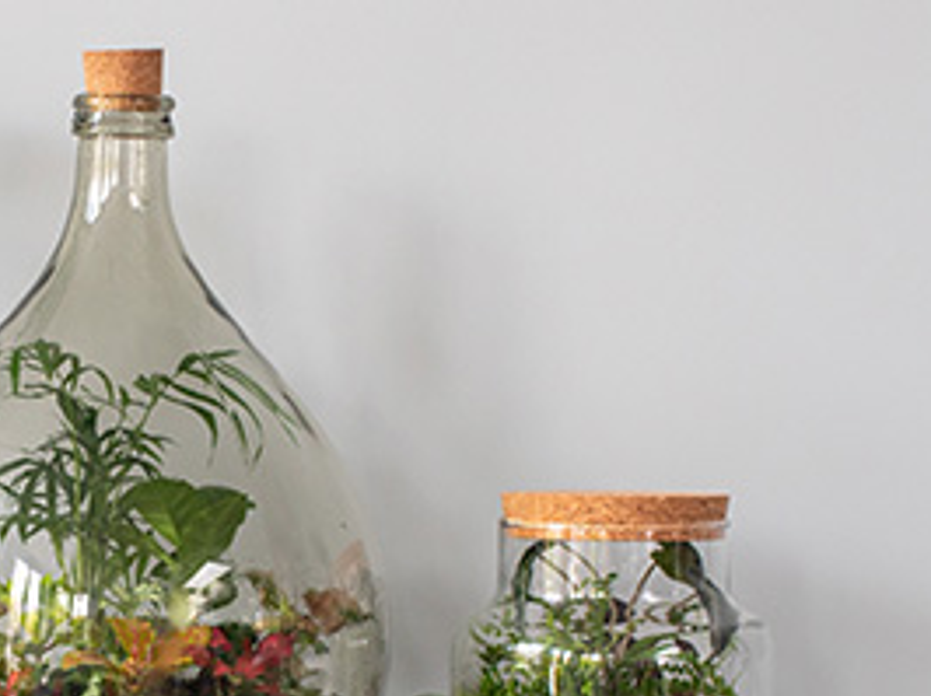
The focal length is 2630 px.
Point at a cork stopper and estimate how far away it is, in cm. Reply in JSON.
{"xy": [617, 515], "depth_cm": 174.9}
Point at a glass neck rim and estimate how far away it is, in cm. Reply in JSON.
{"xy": [614, 533], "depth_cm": 174.9}
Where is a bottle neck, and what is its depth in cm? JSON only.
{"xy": [120, 169], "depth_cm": 188.0}
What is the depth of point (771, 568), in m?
2.040
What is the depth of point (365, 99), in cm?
210.5
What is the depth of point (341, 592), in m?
1.797
